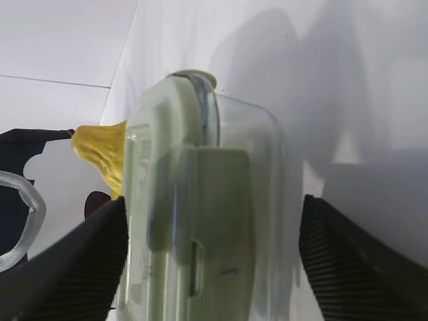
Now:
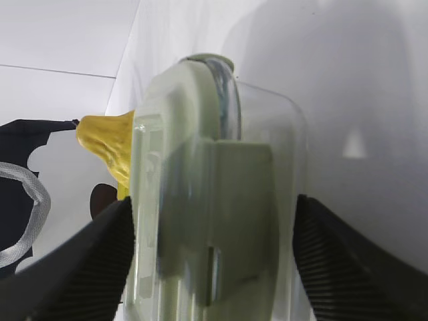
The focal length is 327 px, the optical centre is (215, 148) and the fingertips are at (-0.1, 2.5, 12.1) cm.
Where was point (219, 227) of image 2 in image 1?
[202, 222]
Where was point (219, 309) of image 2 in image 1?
[201, 298]
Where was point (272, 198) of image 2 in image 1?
[249, 198]
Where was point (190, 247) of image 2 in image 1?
[175, 243]
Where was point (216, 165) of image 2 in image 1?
[199, 168]
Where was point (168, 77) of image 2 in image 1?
[156, 90]
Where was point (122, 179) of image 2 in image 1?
[115, 186]
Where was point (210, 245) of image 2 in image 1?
[193, 240]
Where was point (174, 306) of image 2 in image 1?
[162, 295]
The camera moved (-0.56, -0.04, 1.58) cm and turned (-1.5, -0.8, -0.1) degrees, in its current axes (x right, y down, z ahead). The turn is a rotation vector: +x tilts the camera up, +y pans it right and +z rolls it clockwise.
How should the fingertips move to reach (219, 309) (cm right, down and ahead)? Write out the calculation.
In image 1: (201, 298)
Lens distortion: small
Corrected for the turn = (201, 298) rotated by (1.5, 0.8, 0.1) degrees = (205, 288)
Disparity in y = 288 - 309 = -21 px
Pixels from centre = 288 - 148 = 140 px
Depth = (focal length * move down - pixels from centre * move ahead) / disparity = (327 * (-0.04) - 140 * 1.58) / (-21) = (-13.08 - 221.2) / (-21) = -234.28 / (-21) = 11.2 cm
Right of the camera = (x - centre x) * depth / focal length = (219 - 215) * 11.2 / 327 = 0.1 cm
Down from the camera = (y - centre y) * depth / focal length = (309 - 148) * 11.2 / 327 = 5.5 cm
Offset = (right, down, depth) - fingertips = (0.1, 5.5, 11.2) - (-0.1, 2.5, 12.1) = (0.2, 3.0, -0.9) cm
Between the fingers? no
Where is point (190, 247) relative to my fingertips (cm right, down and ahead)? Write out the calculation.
In image 1: (175, 243)
Lens distortion: small, but the point shifts too little to triangulate reliably
Estimated depth ≈ 10.5 cm
Right of the camera = (x - centre x) * depth / focal length = (190 - 215) * 10.5 / 327 = -0.8 cm
Down from the camera = (y - centre y) * depth / focal length = (247 - 148) * 10.5 / 327 = 3.2 cm
Offset = (right, down, depth) - fingertips = (-0.8, 3.2, 10.5) - (-0.1, 2.5, 12.1) = (-0.7, 0.7, -1.6) cm
Between the fingers? yes
